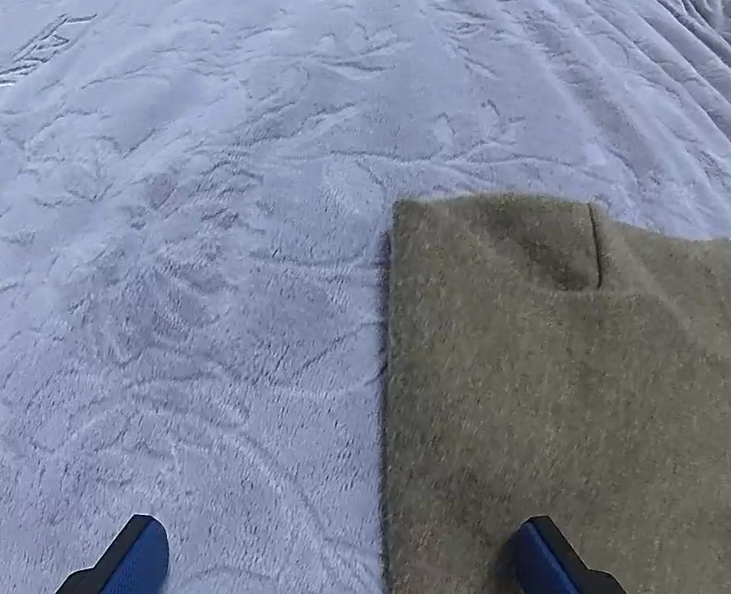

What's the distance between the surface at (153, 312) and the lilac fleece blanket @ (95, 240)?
roughly 0.039 m
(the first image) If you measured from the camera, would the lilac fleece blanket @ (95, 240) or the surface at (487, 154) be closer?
The lilac fleece blanket @ (95, 240) is closer to the camera.
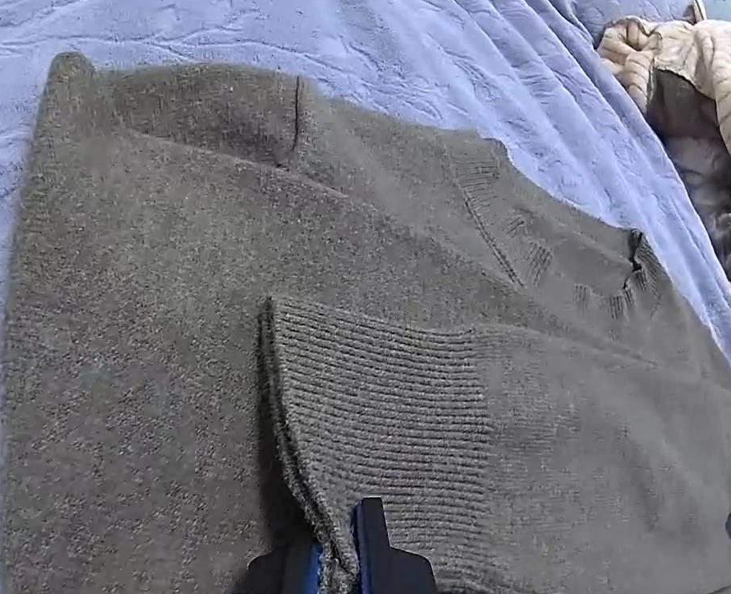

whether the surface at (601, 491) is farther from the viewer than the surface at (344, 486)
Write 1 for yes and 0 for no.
1
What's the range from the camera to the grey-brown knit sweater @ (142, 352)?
The grey-brown knit sweater @ (142, 352) sits about 0.105 m away.
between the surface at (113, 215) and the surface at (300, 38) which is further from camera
Looks like the surface at (300, 38).
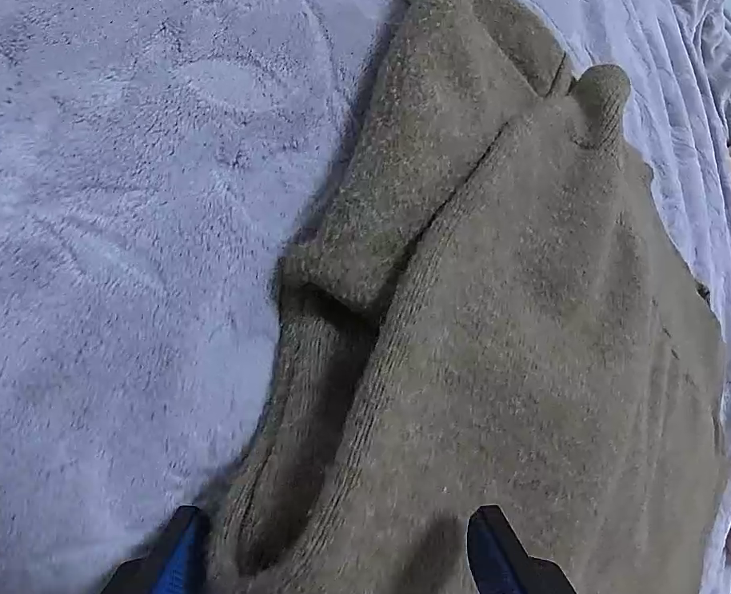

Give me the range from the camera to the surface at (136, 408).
0.093 m from the camera.
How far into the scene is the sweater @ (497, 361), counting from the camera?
I'd say 0.139 m.
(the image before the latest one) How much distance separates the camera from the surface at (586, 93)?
The depth is 0.412 m.
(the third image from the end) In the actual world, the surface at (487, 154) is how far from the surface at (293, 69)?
I'd say 0.096 m.
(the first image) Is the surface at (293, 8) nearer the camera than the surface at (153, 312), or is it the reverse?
The surface at (153, 312) is nearer the lens.
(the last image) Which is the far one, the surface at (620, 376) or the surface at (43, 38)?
The more distant is the surface at (620, 376).
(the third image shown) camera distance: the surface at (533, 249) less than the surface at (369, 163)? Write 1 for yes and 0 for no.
0
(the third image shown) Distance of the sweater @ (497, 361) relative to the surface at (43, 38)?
They're about 0.149 m apart.
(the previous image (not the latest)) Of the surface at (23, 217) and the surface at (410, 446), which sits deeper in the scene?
The surface at (410, 446) lies farther out.
